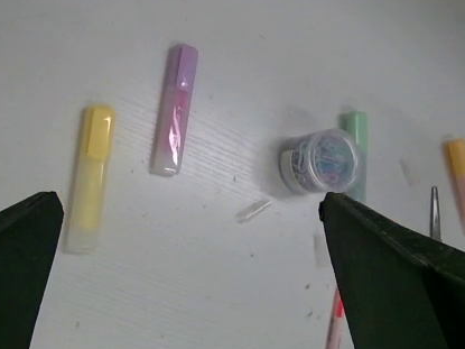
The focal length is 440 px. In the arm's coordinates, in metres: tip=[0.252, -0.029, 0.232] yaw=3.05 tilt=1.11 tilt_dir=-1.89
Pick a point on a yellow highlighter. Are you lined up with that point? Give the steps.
Yellow highlighter: at (96, 135)
Where the gripper would land if lowered vertically: (87, 218)
Offset right in the image ≈ 0.004 m
Offset up in the image ≈ 0.065 m
Image right, in the arm's axes = (cos(yaw), sin(yaw)) = (cos(3.05), sin(3.05)) = (-0.996, 0.091)
Image up, in the arm's axes = (-sin(yaw), cos(yaw)) = (-0.091, -0.996)
Move = offset right * image right + offset up * image up = 0.004 * (-0.996, 0.091) + 0.065 * (-0.091, -0.996) = (-0.010, -0.064) m
Target = tip + move = (0.252, -0.029) + (-0.010, -0.064) = (0.242, -0.093) m
Distance to move = sqrt((-0.010)^2 + (-0.064)^2) = 0.065 m
Lined up (within 0.02 m)? 0.065 >= 0.02, so no
